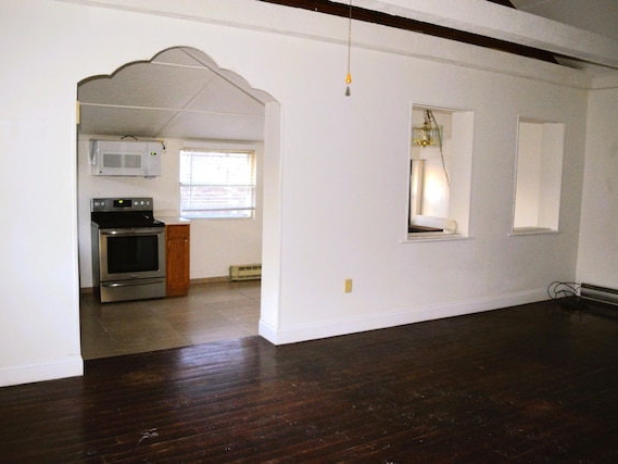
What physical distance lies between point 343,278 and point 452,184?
174 cm

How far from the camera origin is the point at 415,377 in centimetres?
375

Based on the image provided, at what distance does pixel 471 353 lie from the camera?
14.1 ft

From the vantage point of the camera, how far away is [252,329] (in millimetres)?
4742

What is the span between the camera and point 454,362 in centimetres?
408

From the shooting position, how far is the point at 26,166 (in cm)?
331

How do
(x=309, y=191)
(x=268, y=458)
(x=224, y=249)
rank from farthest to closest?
1. (x=224, y=249)
2. (x=309, y=191)
3. (x=268, y=458)

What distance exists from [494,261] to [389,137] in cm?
191

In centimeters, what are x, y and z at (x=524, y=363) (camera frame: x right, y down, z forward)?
(165, 101, 410)

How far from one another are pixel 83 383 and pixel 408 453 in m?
2.11

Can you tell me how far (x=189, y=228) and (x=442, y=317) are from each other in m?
2.96

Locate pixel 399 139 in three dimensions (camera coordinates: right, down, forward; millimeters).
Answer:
(812, -832, 4813)

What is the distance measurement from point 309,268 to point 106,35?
2.26 m

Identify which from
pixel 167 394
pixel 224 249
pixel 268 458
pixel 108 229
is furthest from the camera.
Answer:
pixel 224 249

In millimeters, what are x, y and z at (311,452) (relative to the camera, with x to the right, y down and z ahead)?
(11, 1112, 2695)

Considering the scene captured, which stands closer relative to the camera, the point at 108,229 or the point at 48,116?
the point at 48,116

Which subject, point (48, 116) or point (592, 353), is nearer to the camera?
point (48, 116)

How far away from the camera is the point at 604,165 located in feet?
20.0

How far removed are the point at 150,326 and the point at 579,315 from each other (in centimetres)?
430

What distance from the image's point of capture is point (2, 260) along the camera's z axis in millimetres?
3301

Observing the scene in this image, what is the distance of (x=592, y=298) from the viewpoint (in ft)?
20.5

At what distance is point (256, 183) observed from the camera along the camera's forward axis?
707 centimetres

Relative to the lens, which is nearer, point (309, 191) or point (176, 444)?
point (176, 444)
